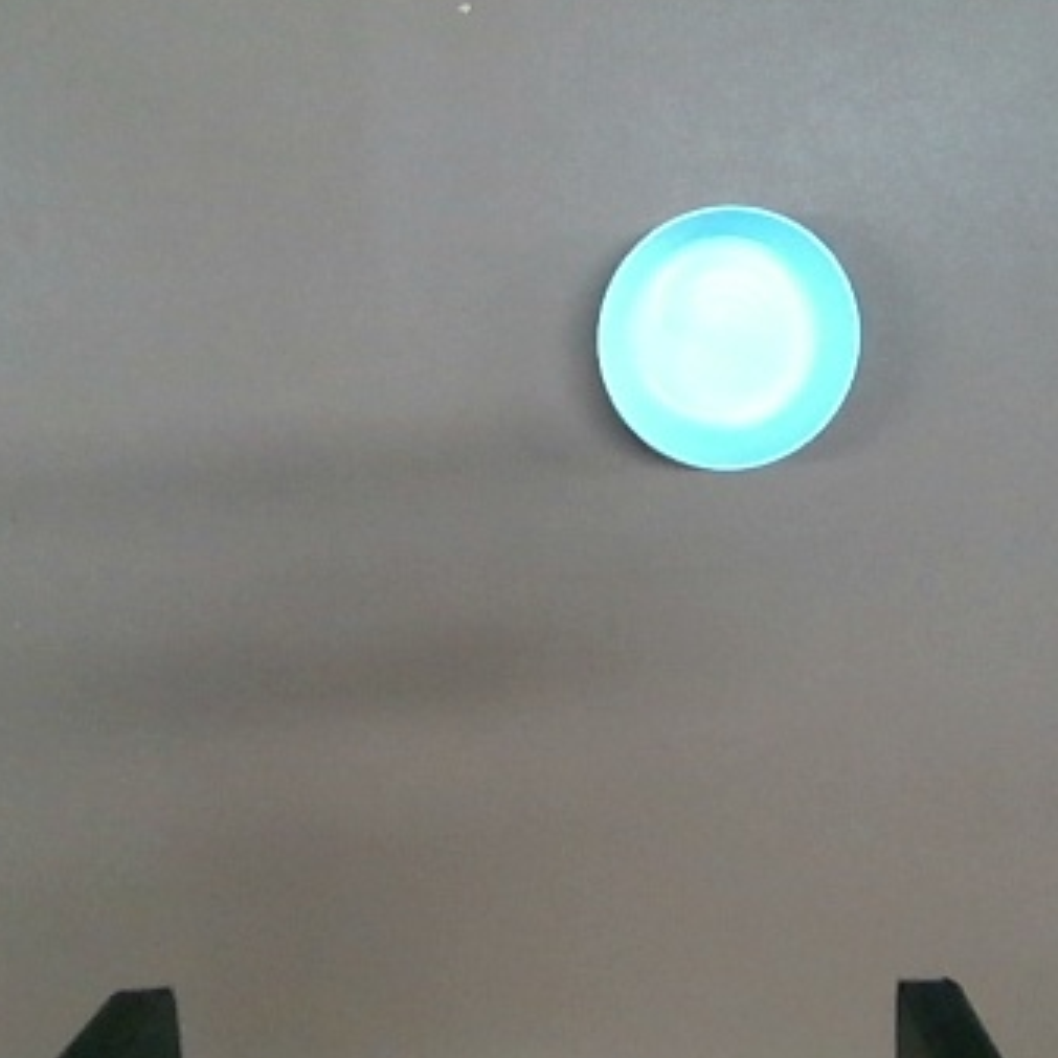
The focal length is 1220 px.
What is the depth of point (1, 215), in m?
0.590
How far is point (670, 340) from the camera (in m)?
0.593
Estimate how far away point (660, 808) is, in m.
0.653
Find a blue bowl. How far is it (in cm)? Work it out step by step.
Pixel: (726, 321)
Edges: (728, 208), (728, 469)
Apparent span = 469 - 208 = 261 px
True span ~ 12.1 cm
Distance = focal length * true span / apparent span = 1220 * 12.1 / 261 = 56.6 cm
